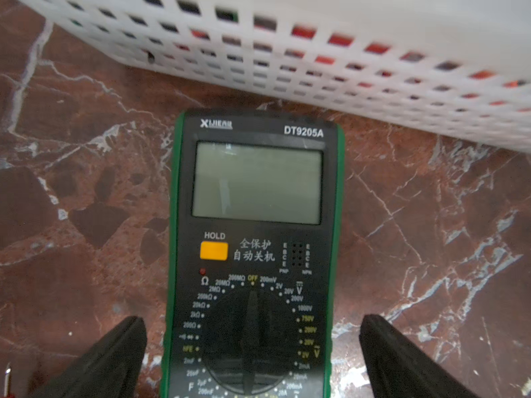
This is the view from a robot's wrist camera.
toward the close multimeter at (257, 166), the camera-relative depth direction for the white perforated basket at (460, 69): farther
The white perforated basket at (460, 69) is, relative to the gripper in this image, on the right.
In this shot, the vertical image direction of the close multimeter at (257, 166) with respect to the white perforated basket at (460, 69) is down.
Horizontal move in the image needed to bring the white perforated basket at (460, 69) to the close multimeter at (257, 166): left.
